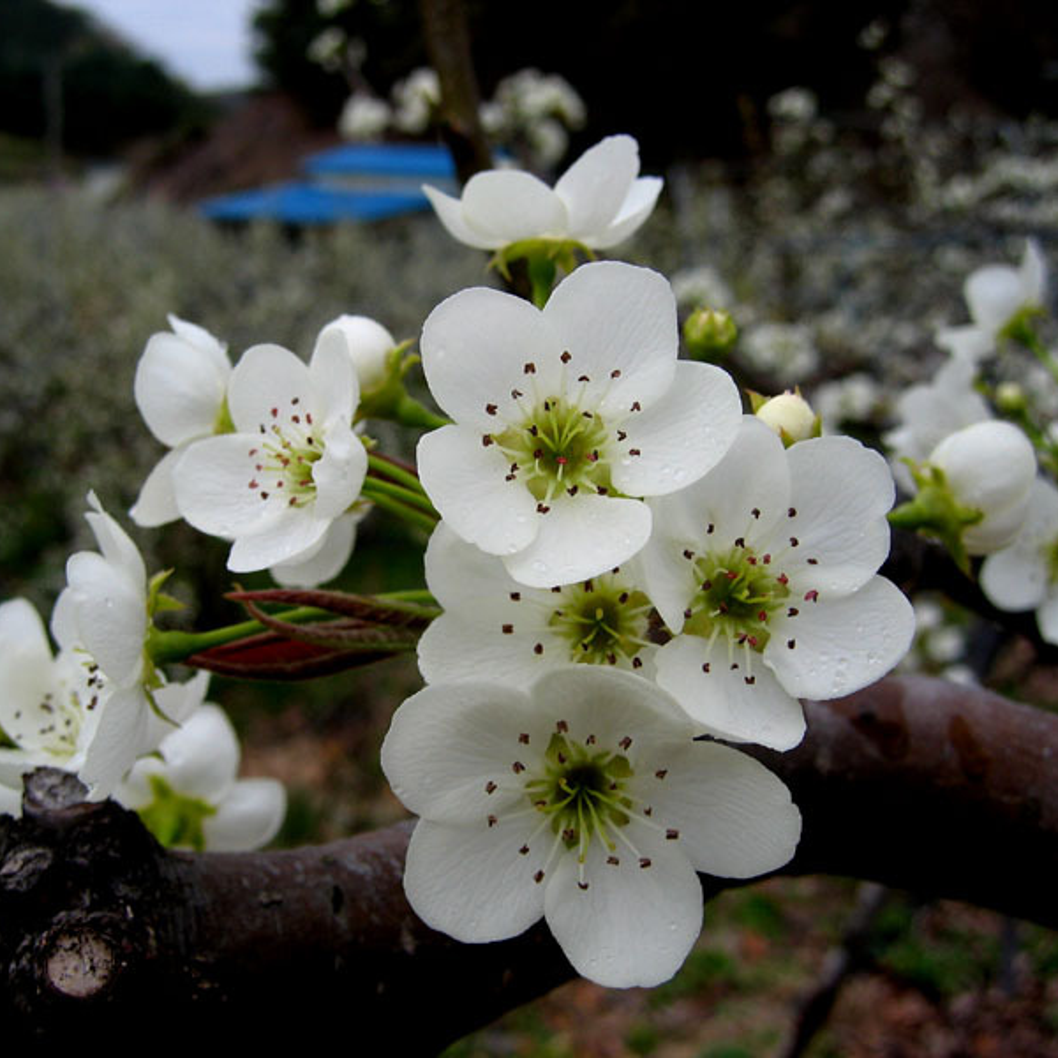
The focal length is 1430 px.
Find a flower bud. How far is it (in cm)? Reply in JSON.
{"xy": [988, 480], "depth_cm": 15.4}
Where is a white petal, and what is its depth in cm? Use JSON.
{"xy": [626, 919], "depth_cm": 12.9}
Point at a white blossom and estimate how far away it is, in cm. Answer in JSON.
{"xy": [577, 817], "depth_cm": 13.3}
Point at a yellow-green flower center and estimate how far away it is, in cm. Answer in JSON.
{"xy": [582, 792], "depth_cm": 13.3}
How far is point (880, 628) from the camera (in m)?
0.129
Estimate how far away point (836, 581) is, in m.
0.134
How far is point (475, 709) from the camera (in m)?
0.124
